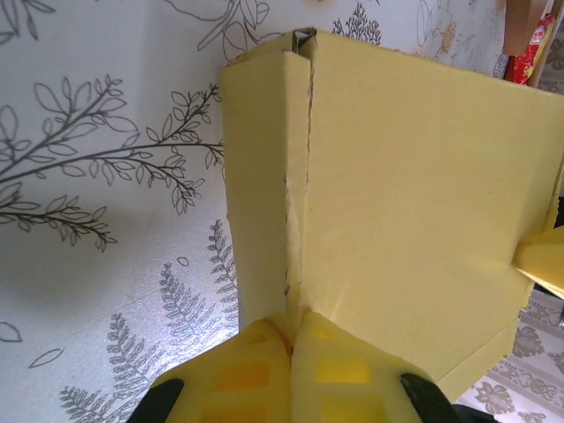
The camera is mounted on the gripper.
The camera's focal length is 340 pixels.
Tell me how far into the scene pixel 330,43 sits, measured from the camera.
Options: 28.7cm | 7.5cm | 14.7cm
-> 7.5cm
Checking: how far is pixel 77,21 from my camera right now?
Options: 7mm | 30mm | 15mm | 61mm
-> 61mm
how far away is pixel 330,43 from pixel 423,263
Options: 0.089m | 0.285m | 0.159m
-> 0.089m
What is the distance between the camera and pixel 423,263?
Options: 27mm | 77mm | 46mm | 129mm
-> 129mm
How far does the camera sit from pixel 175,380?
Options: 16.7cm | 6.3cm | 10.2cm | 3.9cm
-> 6.3cm
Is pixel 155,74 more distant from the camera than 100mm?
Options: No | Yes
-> No
